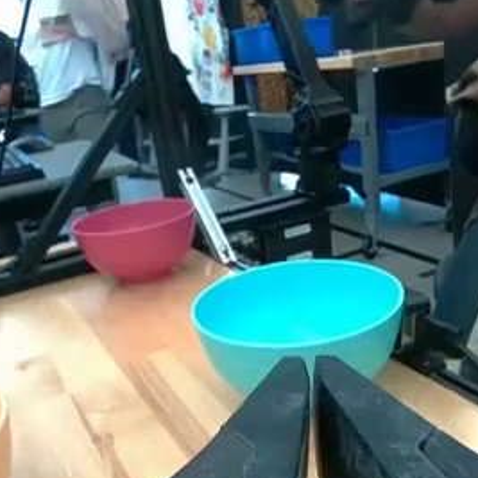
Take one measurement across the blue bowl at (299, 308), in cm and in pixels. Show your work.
True size ≈ 12.8 cm
Edges: (200, 336), (402, 310)
Size in the image = √((402 - 200)² + (336 - 310)²) = 204 px
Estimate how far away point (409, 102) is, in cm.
313.8
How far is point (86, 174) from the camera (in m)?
0.735
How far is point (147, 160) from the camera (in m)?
0.841
